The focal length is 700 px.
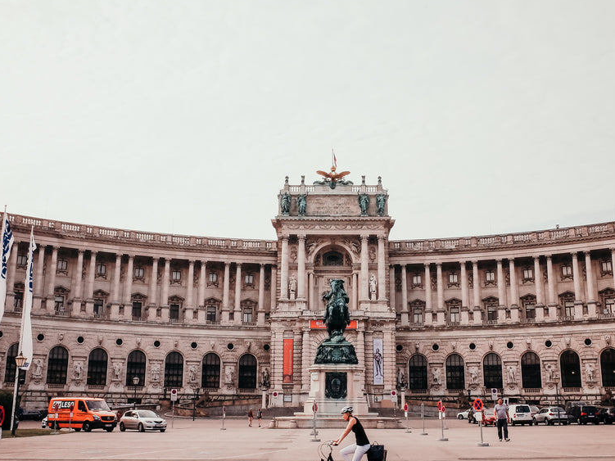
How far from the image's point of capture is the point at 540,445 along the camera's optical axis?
30.2 metres

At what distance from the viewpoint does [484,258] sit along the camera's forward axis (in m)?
78.5

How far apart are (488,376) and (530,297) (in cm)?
976

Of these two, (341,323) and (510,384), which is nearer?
(341,323)

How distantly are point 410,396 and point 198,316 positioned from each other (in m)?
25.1

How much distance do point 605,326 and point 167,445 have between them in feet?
173

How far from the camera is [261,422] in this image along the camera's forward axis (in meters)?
54.3

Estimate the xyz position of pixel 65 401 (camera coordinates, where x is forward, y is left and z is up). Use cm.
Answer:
(4834, 1636, -1155)

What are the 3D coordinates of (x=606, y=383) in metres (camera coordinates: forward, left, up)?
(69.57, -29.75, -15.24)

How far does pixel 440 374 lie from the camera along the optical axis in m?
77.3

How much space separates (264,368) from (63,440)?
4405cm

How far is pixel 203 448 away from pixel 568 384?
52682mm

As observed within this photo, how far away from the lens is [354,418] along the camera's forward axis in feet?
50.3

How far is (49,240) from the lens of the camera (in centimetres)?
7436

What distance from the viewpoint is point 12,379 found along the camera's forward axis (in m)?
69.3

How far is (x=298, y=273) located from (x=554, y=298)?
27.7 metres

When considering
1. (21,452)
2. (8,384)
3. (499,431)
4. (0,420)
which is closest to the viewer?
(0,420)

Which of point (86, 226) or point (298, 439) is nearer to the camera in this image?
point (298, 439)

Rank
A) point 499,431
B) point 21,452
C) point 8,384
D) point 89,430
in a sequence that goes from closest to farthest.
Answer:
point 21,452
point 499,431
point 89,430
point 8,384

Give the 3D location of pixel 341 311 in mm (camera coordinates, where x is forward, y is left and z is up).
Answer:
(47534, -2331, -5467)

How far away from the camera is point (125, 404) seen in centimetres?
6917

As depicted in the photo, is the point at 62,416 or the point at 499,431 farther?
the point at 62,416

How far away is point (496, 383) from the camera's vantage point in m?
75.5
